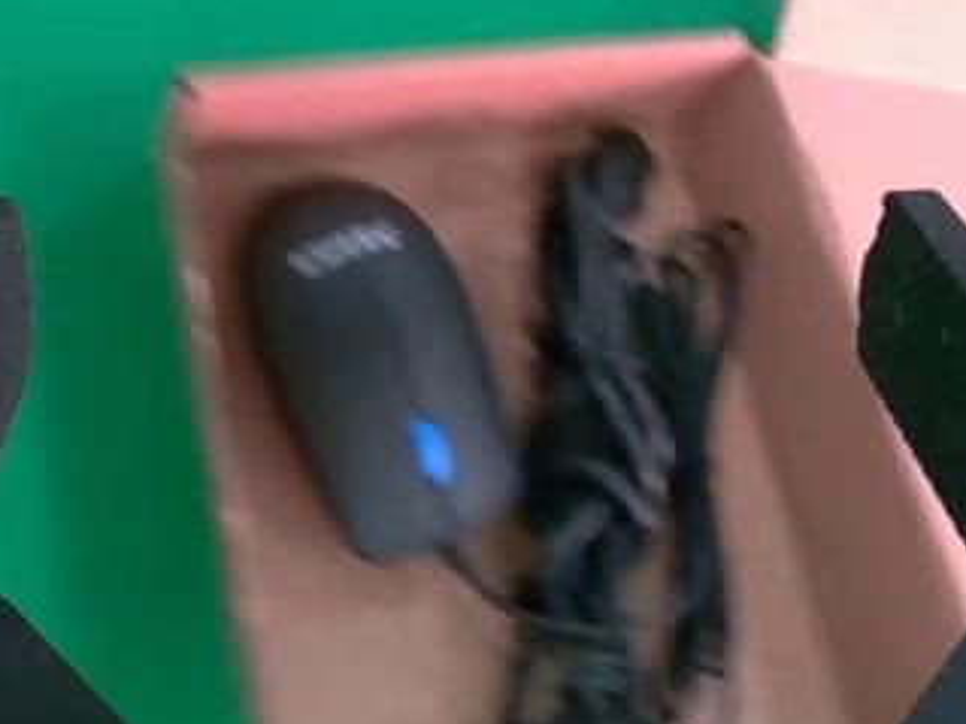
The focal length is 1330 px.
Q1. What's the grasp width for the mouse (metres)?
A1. About 0.053m.

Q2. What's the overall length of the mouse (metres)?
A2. Looks like 0.099m.

